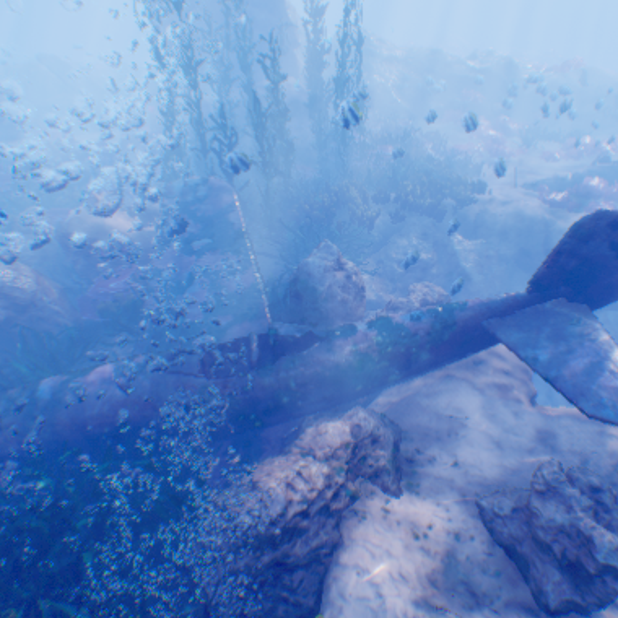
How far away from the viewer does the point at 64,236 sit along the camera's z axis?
13.9 metres

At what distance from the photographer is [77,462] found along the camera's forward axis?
829 centimetres

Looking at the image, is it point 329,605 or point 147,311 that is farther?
point 147,311

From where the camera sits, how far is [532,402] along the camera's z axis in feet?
28.2

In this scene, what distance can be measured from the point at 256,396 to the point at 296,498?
2.25 metres

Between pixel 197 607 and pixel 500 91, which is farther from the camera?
pixel 500 91

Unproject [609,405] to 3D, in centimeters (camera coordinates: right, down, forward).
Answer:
(371, 118, 612)

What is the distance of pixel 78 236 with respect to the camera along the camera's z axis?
1311 cm

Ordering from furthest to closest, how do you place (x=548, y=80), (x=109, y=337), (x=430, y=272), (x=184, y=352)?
(x=548, y=80), (x=430, y=272), (x=109, y=337), (x=184, y=352)

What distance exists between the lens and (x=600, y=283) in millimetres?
7972

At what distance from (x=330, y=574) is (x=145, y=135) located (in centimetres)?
2866

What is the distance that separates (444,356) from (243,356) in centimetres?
335

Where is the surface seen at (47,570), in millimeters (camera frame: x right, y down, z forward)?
(-2903, 2921, 6725)

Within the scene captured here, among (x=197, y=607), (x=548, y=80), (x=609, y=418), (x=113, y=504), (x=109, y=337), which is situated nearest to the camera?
(x=609, y=418)

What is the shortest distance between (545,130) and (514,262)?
15.7 meters

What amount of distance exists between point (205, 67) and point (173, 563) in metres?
24.4

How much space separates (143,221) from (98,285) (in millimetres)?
3024

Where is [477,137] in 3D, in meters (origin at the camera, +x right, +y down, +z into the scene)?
(8.69, -8.86, 25.09)

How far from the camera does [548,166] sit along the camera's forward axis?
72.6 ft

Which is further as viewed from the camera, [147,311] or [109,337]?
[109,337]

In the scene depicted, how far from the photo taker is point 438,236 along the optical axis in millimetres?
15907

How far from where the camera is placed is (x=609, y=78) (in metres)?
28.5

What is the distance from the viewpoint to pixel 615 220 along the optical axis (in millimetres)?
7255
